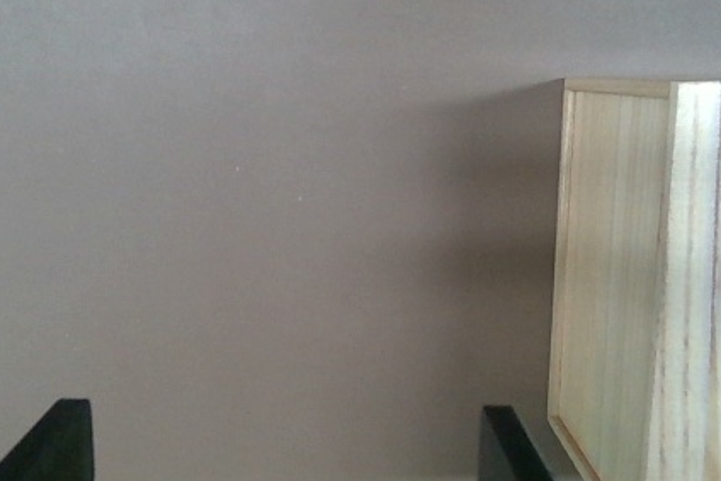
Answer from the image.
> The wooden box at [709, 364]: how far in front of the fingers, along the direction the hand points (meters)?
Roughly 0.27 meters ahead of the tips.
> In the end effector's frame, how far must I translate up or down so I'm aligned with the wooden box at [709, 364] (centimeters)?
For the arm to point straight at the wooden box at [709, 364], its up/down shift in the gripper's frame is 8 centimeters down.
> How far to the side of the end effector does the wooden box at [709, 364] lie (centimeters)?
For the wooden box at [709, 364]: 27 centimeters to the right.
